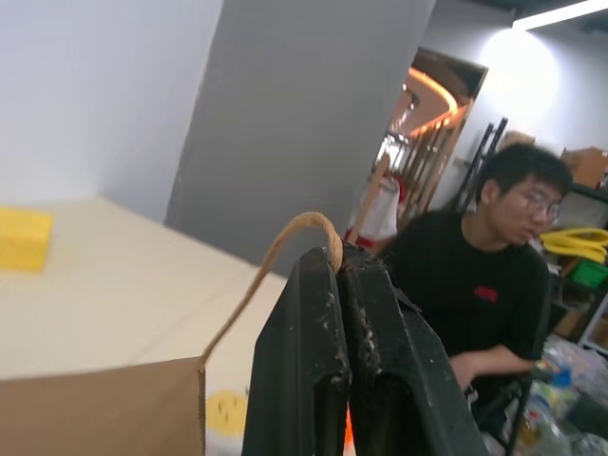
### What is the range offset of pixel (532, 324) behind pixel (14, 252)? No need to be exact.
16 inches

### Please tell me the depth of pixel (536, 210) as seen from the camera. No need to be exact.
32 inches

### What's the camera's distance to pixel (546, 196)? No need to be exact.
31 inches

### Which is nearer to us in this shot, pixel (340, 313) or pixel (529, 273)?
Pixel (340, 313)

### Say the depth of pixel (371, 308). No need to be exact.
3 inches

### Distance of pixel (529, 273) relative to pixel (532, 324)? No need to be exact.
5 inches

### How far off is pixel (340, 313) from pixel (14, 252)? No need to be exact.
22 inches

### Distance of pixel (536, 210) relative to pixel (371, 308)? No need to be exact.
35 inches

